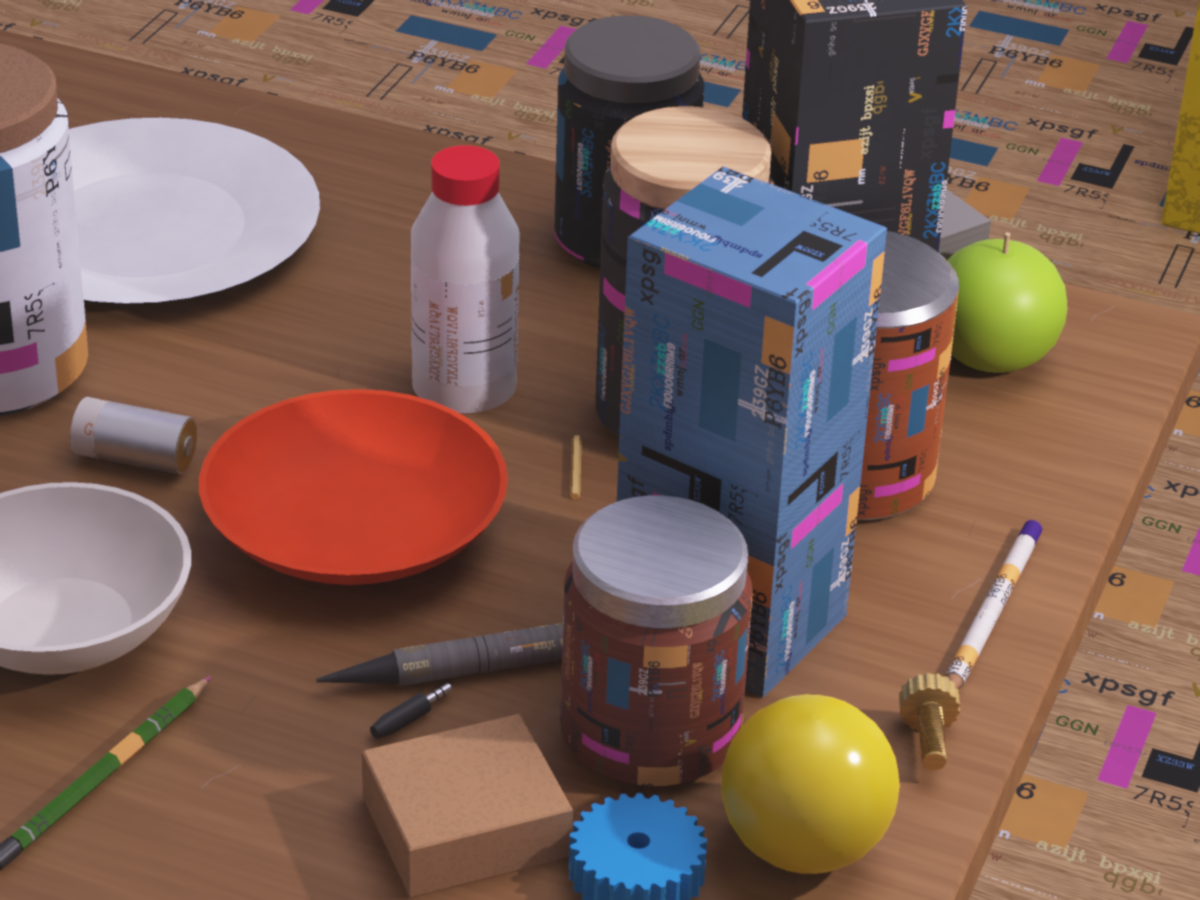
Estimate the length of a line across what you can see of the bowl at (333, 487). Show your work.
Real span ≈ 13.1 cm
Edges: (199, 487), (506, 487)
Span in pixels = 506 − 199 = 307 px
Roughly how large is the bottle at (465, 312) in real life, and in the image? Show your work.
Real span ≈ 12.5 cm
Edges: (465, 145), (465, 412)
Span in pixels = 412 − 145 = 267 px
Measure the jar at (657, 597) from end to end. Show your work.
Real span ≈ 11.2 cm
Edges: (651, 786), (661, 496)
Span in pixels = √((661 − 651)² + (786 − 496)²) = 290 px
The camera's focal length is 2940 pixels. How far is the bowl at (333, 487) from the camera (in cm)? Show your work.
Depth = focal length × real span ÷ span in pixels = 2940 × 13.1 ÷ 307 = 125.5 cm
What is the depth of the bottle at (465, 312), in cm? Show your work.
Depth = focal length × real span ÷ span in pixels = 2940 × 12.5 ÷ 267 = 137.6 cm
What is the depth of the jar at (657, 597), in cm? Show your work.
Depth = focal length × real span ÷ span in pixels = 2940 × 11.2 ÷ 290 = 113.5 cm
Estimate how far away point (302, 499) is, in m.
1.284
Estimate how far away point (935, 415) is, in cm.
127.2
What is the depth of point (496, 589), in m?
1.245
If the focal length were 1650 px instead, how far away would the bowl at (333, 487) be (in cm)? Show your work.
Depth = focal length × real span ÷ span in pixels = 1650 × 13.1 ÷ 307 = 70.4 cm
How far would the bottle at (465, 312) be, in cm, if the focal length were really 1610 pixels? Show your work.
Depth = focal length × real span ÷ span in pixels = 1610 × 12.5 ÷ 267 = 75.4 cm
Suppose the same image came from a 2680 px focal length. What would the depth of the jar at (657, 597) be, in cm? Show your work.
Depth = focal length × real span ÷ span in pixels = 2680 × 11.2 ÷ 290 = 103.5 cm
